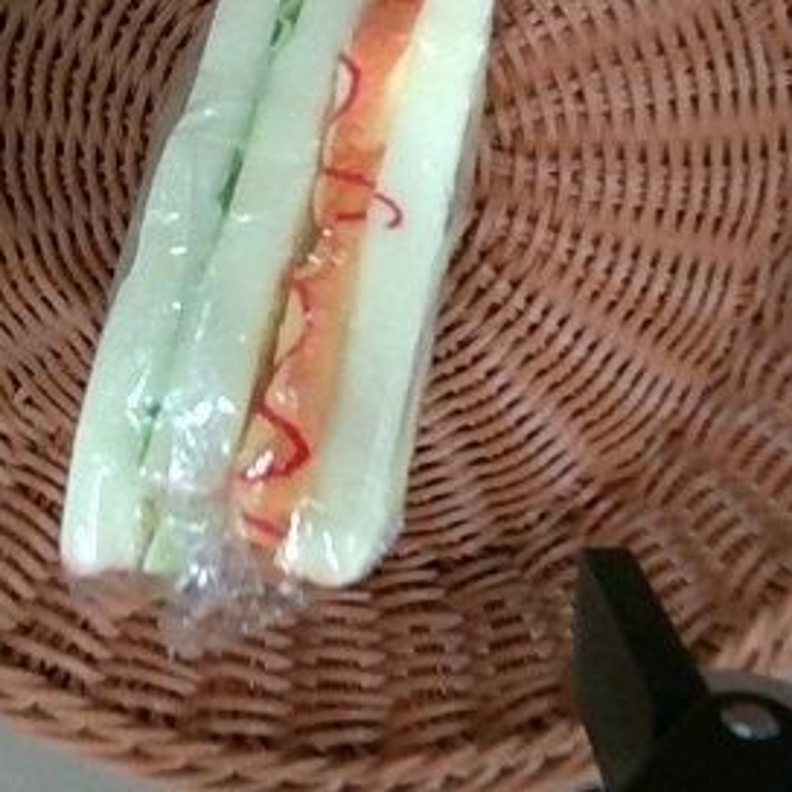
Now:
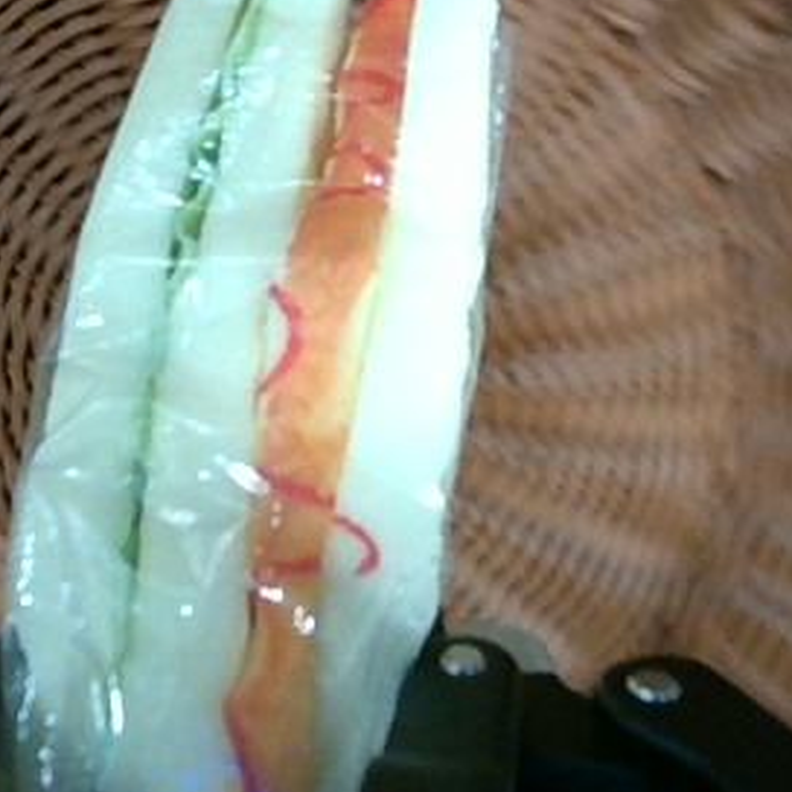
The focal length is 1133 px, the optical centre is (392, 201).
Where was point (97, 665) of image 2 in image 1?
moved
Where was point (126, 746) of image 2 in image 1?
moved
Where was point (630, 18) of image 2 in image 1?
out of view
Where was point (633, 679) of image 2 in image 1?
on the gripper
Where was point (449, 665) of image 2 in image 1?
on the gripper
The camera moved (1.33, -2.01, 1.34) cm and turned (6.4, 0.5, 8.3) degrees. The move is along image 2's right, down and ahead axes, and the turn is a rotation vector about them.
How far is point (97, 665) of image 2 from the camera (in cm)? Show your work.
Match in image 1: it moved, so can't triangulate
Depth ≈ 11.0 cm
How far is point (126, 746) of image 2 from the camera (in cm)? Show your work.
Match in image 1: it moved, so can't triangulate
Depth ≈ 10.7 cm
